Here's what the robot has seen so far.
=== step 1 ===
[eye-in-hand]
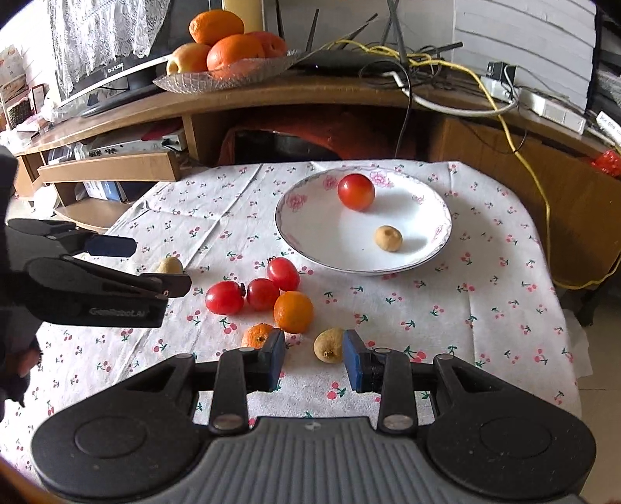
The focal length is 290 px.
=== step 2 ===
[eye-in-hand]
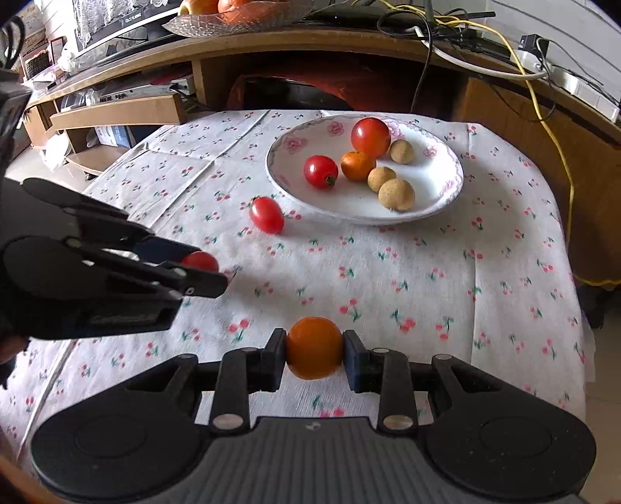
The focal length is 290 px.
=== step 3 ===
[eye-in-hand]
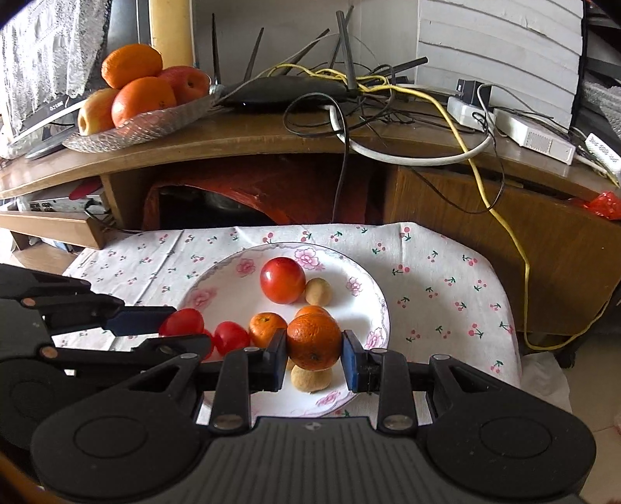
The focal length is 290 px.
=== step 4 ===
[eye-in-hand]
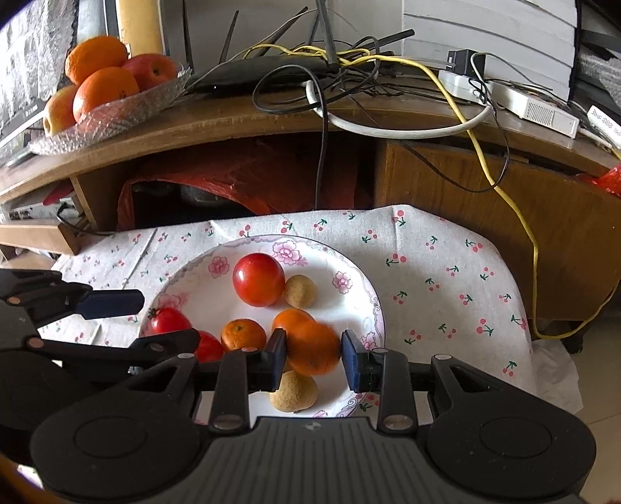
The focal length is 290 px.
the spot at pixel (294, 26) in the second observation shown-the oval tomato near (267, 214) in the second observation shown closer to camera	oval tomato near (267, 214) in the second observation shown
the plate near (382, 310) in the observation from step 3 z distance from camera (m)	0.228
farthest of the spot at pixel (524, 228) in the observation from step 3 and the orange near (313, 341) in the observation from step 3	spot at pixel (524, 228) in the observation from step 3
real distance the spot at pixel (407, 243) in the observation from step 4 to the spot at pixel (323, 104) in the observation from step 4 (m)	0.144
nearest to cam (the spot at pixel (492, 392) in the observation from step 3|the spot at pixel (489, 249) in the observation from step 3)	spot at pixel (492, 392) in the observation from step 3
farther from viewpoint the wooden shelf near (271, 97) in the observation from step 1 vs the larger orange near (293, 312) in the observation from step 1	wooden shelf
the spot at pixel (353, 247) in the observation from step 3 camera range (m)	0.309
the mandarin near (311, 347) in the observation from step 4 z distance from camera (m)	0.131
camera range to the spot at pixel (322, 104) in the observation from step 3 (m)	0.342
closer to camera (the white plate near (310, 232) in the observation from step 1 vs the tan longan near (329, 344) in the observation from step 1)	tan longan
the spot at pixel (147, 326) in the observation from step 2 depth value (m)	0.111
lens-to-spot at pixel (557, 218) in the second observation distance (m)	0.226
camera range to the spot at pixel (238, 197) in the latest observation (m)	0.326
